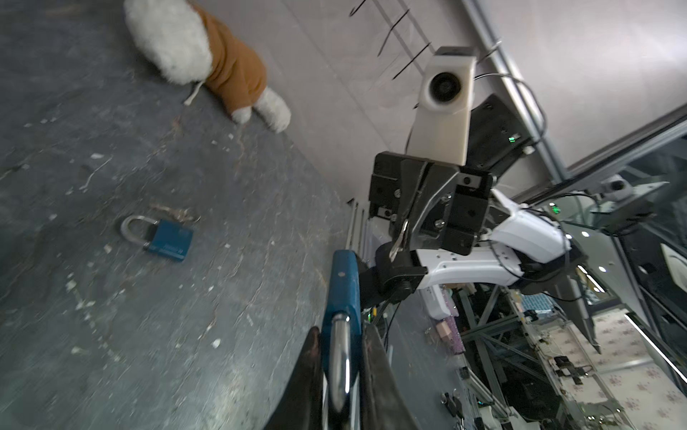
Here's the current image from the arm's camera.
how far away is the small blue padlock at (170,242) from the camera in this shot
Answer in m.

0.256 m.

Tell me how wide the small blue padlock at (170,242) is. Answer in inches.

1.3 in.

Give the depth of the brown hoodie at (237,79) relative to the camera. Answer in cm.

44.1 cm.

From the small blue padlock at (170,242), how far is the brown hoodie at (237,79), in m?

0.312 m.

